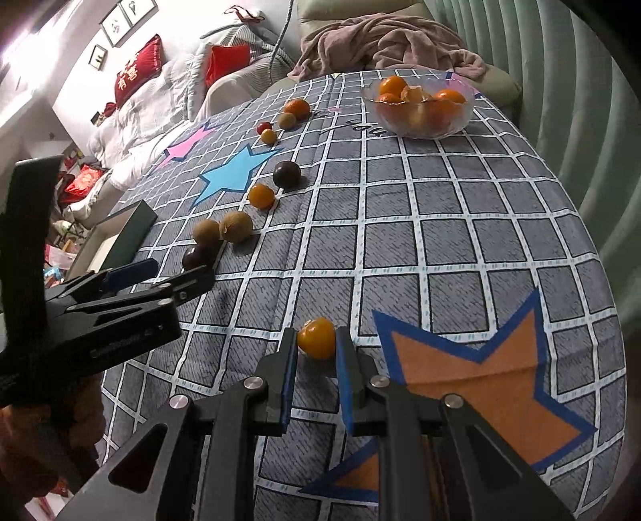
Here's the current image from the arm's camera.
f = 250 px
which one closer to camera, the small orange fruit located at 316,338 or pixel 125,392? the small orange fruit located at 316,338
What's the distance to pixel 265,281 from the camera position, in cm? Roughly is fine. about 16 cm
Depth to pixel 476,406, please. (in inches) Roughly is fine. about 3 in
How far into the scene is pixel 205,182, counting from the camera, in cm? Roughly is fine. about 29 cm
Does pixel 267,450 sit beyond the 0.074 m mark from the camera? yes
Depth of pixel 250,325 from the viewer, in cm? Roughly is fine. about 15 cm
